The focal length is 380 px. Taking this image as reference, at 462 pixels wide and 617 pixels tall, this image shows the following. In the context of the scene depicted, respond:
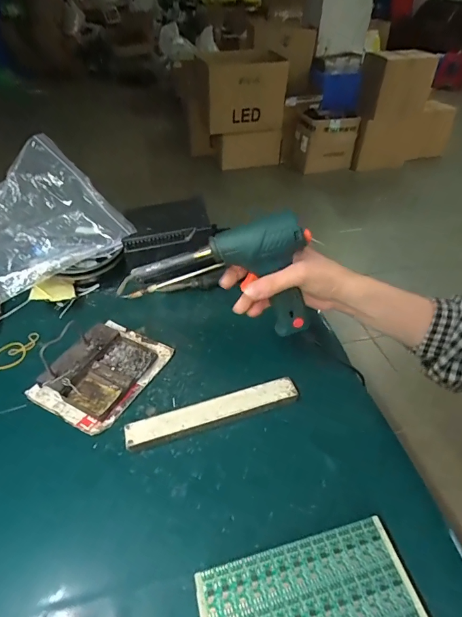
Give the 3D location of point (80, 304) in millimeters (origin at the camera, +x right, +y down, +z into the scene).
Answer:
(-231, -6, 583)

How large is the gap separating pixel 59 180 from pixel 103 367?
0.300m

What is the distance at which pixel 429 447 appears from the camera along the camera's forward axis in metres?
1.078

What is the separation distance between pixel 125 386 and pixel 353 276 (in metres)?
0.297

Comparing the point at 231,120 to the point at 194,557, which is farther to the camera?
the point at 231,120

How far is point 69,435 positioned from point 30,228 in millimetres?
342

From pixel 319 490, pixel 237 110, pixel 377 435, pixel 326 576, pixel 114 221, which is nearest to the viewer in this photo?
pixel 326 576

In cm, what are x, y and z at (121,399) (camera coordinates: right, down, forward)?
(-13.2, 11.0, 45.5)

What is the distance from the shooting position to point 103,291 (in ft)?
1.998

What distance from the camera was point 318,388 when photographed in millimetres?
466

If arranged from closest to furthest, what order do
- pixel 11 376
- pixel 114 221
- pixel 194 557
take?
1. pixel 194 557
2. pixel 11 376
3. pixel 114 221

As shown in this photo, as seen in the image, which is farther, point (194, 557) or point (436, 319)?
point (436, 319)

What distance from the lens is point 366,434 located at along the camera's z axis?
1.399ft

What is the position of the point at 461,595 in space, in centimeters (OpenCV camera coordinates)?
(19.1, 23.9, 31.4)

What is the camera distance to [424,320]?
0.396 meters

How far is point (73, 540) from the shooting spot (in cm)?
35.0

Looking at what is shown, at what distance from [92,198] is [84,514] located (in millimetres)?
429

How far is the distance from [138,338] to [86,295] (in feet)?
0.436

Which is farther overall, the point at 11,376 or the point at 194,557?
the point at 11,376

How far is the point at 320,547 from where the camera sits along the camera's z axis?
1.051ft

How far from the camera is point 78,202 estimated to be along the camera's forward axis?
57.1 centimetres

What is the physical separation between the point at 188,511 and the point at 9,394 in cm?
26.8

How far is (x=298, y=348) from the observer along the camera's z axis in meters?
0.499
